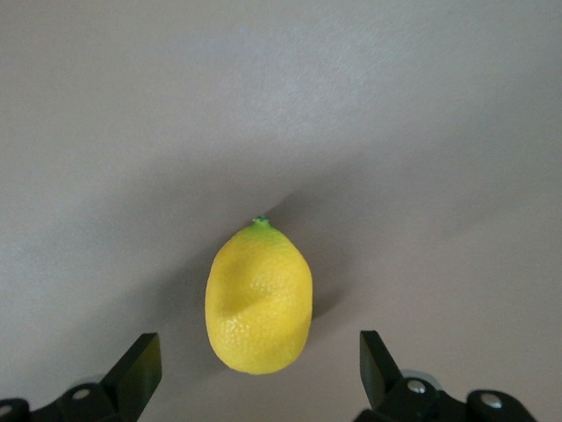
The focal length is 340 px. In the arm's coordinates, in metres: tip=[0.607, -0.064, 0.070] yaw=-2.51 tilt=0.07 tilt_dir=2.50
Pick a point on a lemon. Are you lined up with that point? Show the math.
Lemon: at (258, 294)
Going straight down, the gripper lands at: (260, 336)
Error right in the picture ≈ -0.001 m
Error up in the picture ≈ 0.021 m
Picture right, in the arm's axes = (cos(yaw), sin(yaw)) = (cos(-2.51), sin(-2.51)) = (-0.807, -0.590)
Picture up, in the arm's axes = (-sin(yaw), cos(yaw)) = (0.590, -0.807)
Move = error right × picture right + error up × picture up = -0.001 × (-0.807, -0.590) + 0.021 × (0.590, -0.807) = (0.013, -0.016) m
Target = tip + move = (0.607, -0.064) + (0.013, -0.016) = (0.620, -0.080) m
Length of the move = √(0.013² + (-0.016)²) = 0.021 m
Lined up (within 0.02 m)? 0.021 ≥ 0.02, so no
